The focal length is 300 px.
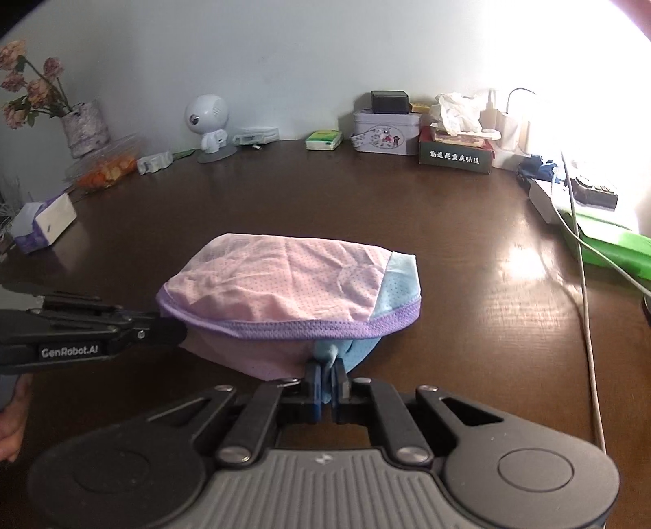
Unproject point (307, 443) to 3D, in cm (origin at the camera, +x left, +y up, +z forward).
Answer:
(1.0, -8.2, 15.3)

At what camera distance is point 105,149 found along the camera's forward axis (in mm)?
575

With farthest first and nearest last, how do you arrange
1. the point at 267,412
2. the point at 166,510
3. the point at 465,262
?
the point at 465,262
the point at 267,412
the point at 166,510

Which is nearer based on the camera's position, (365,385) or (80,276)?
(365,385)

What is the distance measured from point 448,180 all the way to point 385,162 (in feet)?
0.33

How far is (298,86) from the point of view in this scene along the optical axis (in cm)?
46.0

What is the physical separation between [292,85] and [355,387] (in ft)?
1.83

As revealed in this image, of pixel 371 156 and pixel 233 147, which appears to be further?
pixel 233 147

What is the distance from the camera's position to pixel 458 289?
0.22 meters

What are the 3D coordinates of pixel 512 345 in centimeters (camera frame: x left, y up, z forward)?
(-12.8, -3.4, 17.8)

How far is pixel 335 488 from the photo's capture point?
0.05 m

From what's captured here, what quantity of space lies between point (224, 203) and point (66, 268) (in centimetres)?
27.0

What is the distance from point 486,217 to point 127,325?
329mm

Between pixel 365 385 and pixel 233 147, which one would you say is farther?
pixel 233 147

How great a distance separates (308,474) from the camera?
0.164 feet

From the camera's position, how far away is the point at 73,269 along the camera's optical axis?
32.1cm

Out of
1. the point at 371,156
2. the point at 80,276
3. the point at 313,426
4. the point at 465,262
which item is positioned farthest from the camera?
the point at 371,156

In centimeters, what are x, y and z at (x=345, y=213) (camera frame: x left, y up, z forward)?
(-2.1, 8.6, 31.0)

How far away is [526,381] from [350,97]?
506 millimetres

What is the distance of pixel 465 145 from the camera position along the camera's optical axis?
0.36 meters

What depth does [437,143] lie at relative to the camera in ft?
1.19

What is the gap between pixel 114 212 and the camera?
0.43 m

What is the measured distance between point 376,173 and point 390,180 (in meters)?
0.03
